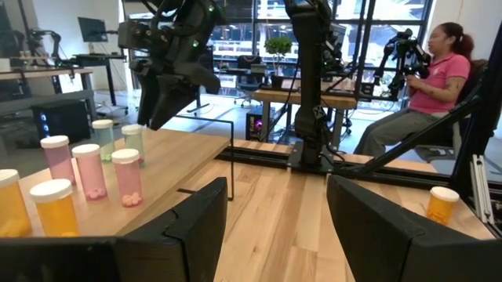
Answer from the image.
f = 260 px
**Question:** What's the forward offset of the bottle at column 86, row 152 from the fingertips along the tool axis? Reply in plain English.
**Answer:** 16 cm along the approach axis.

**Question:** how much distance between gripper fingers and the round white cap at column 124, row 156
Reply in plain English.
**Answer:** roughly 21 cm

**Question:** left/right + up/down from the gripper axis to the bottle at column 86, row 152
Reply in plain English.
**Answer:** It's 19 cm to the left and 5 cm down in the gripper's frame.

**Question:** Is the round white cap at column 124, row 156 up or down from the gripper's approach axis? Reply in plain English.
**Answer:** Move the gripper down.

